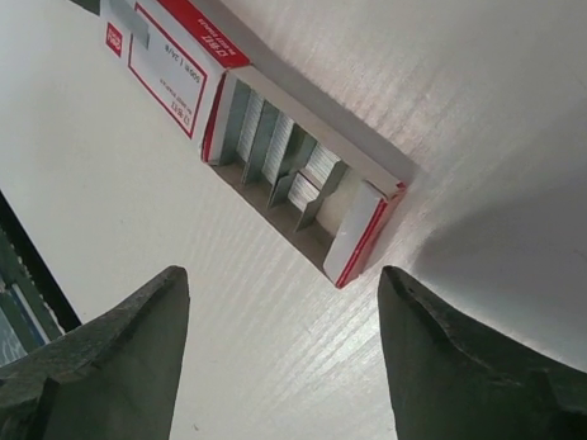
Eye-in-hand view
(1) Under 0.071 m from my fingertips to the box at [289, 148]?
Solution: Yes
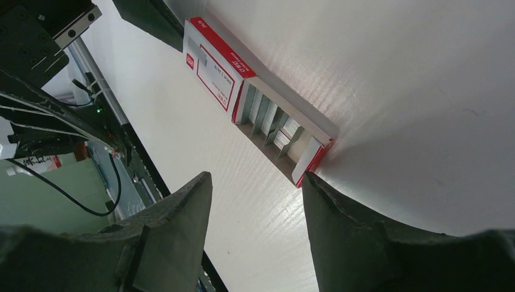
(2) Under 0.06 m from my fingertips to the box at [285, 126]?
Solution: Yes
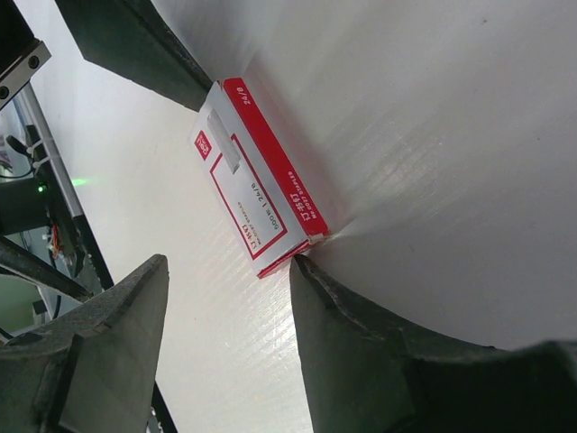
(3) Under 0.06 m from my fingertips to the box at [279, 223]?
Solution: Yes
